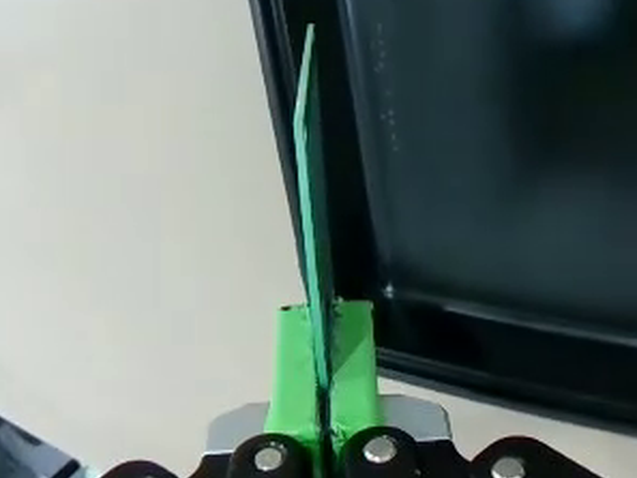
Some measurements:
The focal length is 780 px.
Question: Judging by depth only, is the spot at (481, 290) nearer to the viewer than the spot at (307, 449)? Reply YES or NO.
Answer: NO

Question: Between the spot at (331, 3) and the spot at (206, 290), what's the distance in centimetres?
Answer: 15.8 cm

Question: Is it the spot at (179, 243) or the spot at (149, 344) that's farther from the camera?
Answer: the spot at (149, 344)

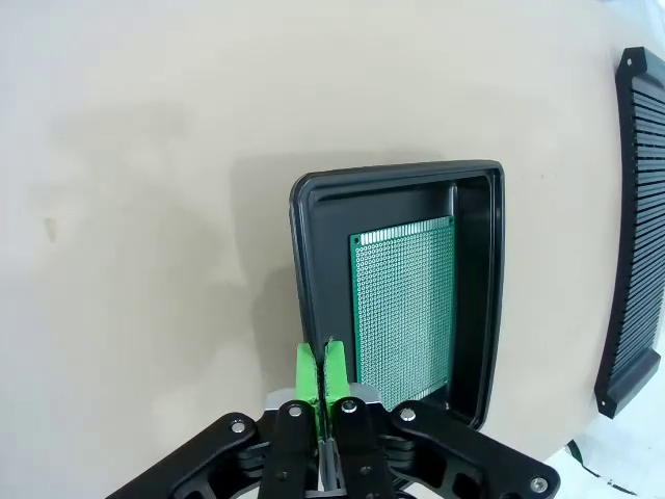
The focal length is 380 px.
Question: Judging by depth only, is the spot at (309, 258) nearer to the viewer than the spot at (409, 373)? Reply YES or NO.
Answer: YES

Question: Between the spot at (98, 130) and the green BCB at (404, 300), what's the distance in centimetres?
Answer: 17.9 cm

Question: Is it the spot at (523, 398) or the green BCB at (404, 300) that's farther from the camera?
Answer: the spot at (523, 398)

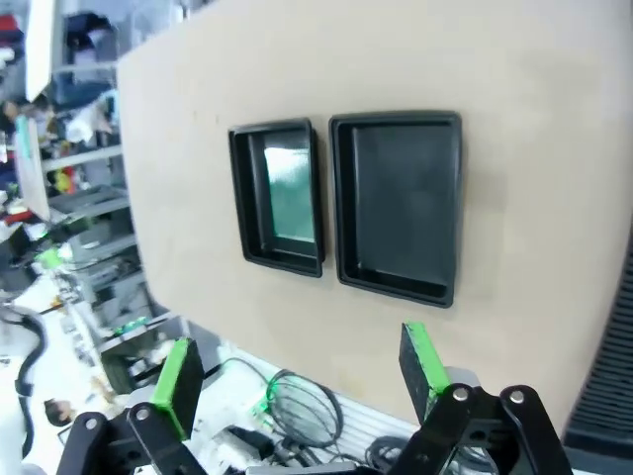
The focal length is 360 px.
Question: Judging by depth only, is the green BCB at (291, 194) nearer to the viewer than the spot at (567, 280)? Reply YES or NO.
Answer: NO

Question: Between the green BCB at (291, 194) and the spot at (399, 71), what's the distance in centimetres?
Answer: 20.7 cm

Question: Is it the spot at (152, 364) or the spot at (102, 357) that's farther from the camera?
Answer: the spot at (152, 364)

